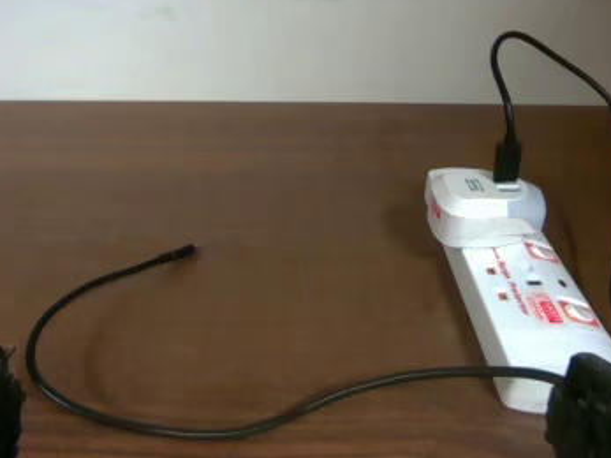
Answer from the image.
### For the next grasp on the socket, shift left or shift right?
right

### What's the range from the camera to the socket?
around 33.9 centimeters

